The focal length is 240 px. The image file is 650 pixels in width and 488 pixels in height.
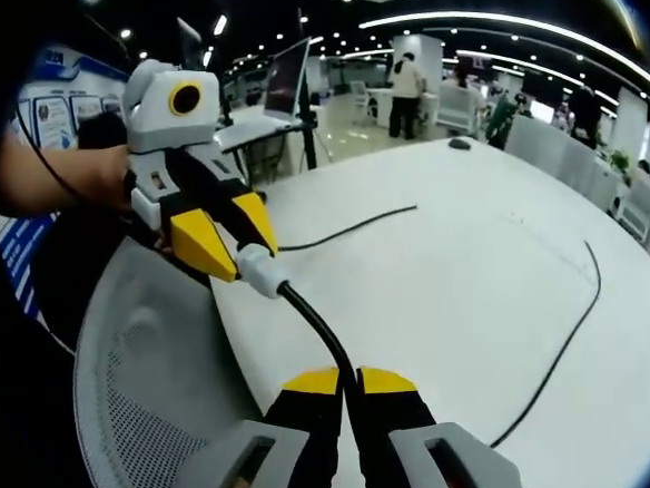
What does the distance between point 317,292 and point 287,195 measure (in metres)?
0.303

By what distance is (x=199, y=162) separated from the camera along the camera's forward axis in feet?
0.503

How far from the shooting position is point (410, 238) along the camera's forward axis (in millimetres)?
389

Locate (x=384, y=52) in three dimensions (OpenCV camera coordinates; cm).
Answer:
(138.1, -485.2, 435.0)

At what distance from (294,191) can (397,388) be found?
53.0 centimetres

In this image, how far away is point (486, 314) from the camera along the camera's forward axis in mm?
253

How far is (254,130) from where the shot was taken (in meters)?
0.585

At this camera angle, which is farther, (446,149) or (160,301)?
(446,149)

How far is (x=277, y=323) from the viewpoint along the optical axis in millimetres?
287

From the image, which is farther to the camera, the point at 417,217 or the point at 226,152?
the point at 226,152

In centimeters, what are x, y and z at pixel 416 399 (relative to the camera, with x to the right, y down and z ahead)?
(3.2, 5.5, 6.5)

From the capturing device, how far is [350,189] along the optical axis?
0.542 meters

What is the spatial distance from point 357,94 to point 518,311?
504.1 cm

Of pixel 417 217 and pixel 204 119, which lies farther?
pixel 417 217

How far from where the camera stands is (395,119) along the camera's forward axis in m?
3.311

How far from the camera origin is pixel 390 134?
354.1 centimetres

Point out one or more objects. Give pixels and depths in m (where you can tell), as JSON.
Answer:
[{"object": "mesh chair", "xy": [143, 400]}, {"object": "gland", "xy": [256, 267], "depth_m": 0.118}, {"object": "cable", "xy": [314, 321]}]

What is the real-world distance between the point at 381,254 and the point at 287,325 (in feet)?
0.598
